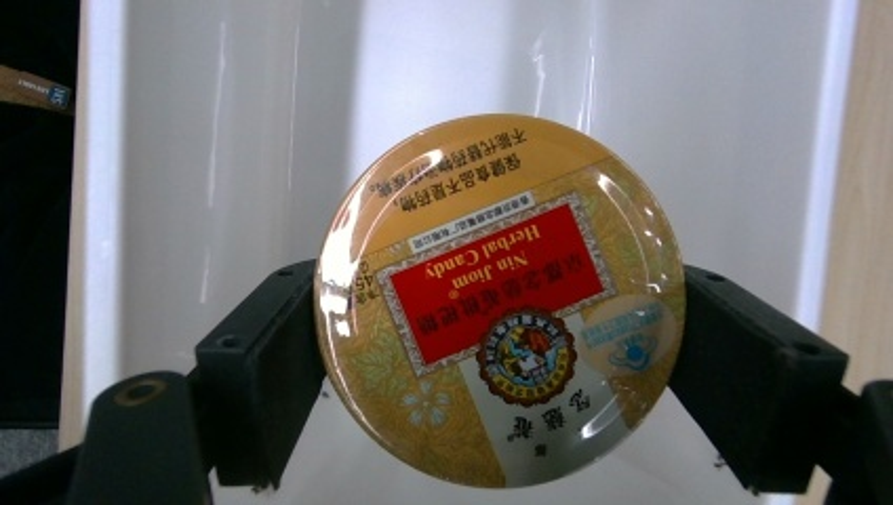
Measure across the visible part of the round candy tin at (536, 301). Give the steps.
Real size ≈ 6.7 cm
Edges: (319, 301), (683, 301)
Size in the image = 683 - 319 = 364 px
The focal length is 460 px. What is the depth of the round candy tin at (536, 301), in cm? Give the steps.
Depth = focal length × real size / size in the image = 460 × 6.7 / 364 = 8.5 cm
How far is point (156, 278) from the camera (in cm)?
22.3
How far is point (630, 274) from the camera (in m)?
0.08
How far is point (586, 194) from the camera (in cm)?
8.3
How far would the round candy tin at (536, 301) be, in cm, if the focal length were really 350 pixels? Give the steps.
Depth = focal length × real size / size in the image = 350 × 6.7 / 364 = 6.4 cm
